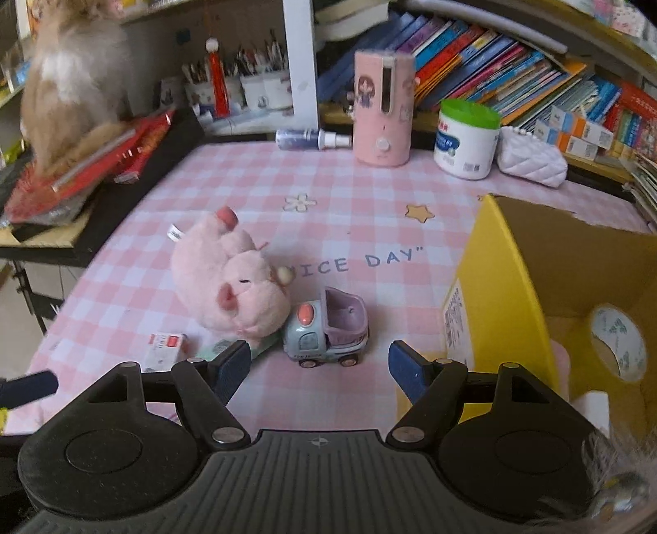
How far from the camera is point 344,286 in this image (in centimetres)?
26.8

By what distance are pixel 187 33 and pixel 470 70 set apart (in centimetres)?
68.3

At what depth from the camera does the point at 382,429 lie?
182 millimetres

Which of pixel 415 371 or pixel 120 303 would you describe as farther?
pixel 120 303

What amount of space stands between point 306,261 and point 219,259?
0.111 meters

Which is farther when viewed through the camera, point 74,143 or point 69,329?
point 74,143

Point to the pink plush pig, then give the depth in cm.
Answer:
[230, 279], 18.3 cm

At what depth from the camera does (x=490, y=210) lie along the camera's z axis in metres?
0.151

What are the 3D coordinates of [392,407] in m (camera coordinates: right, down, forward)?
(0.052, 0.092, 0.192)

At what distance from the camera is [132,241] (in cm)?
32.9

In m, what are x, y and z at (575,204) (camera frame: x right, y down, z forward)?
(0.415, -0.110, 0.353)

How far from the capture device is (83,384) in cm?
20.1

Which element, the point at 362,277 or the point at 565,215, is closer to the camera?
the point at 565,215

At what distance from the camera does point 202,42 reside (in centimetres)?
58.3

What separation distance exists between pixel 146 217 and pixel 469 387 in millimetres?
408

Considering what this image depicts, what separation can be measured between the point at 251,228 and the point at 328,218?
0.085 m

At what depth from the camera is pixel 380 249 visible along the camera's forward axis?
0.973 ft

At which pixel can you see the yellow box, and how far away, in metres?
[509,288], 0.126 metres

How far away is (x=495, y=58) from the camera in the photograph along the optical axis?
1.211ft
